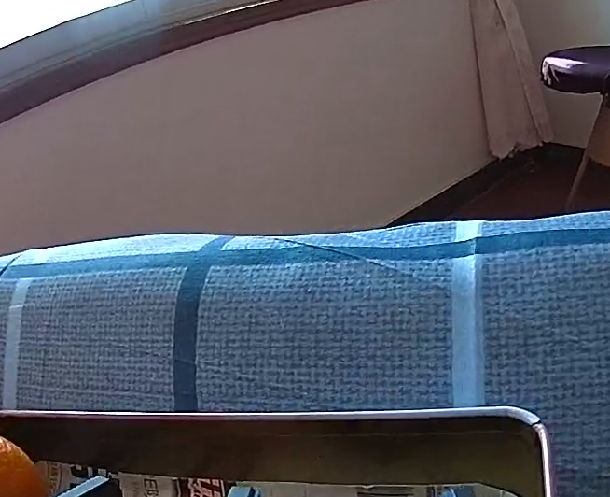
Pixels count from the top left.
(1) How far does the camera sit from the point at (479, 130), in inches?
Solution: Looks like 86.0 in.
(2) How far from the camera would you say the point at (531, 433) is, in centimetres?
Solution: Depth: 13.2 cm.
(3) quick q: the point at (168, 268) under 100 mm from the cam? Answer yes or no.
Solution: No
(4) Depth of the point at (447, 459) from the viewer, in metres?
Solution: Estimated at 0.154 m.
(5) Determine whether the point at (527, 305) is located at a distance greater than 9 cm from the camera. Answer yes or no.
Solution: Yes
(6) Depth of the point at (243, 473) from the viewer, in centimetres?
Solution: Somewhere near 17.6 cm.
